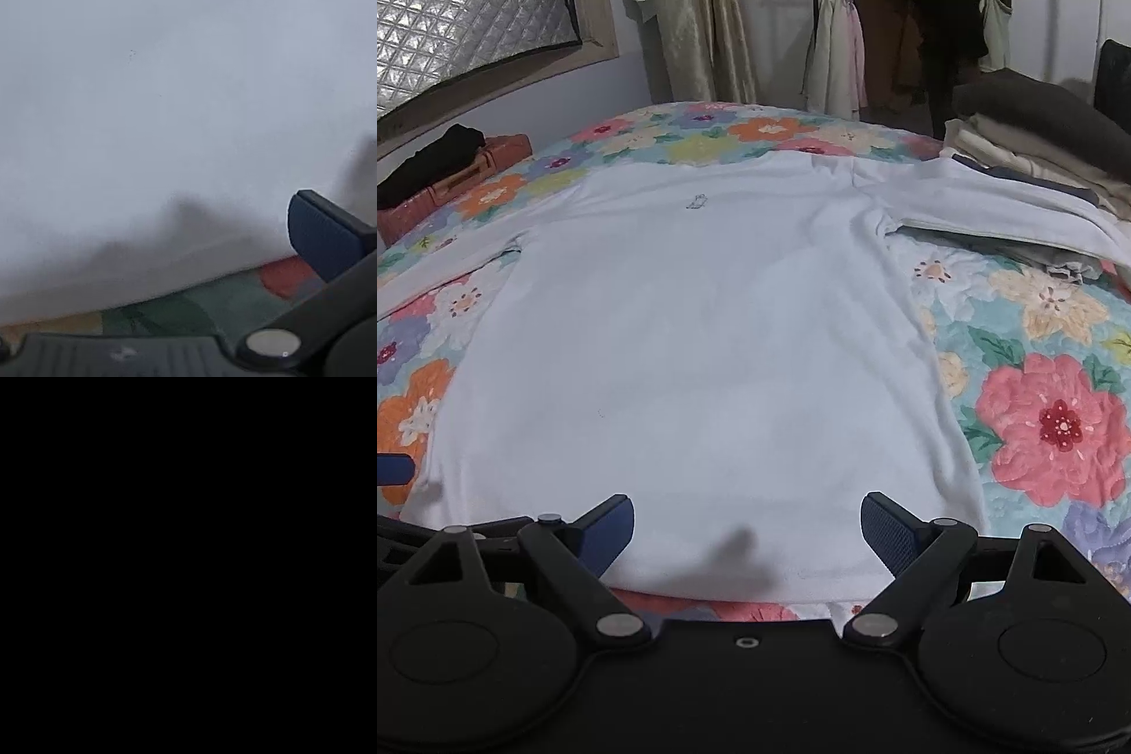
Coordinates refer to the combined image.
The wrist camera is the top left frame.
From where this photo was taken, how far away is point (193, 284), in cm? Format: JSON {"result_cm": 23.3}
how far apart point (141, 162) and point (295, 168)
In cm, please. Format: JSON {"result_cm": 7.8}
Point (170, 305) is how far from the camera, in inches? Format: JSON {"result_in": 9.0}
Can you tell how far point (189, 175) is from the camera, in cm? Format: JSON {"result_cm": 25.3}
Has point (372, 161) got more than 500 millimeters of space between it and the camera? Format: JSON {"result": false}
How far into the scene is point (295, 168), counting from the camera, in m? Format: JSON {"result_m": 0.261}
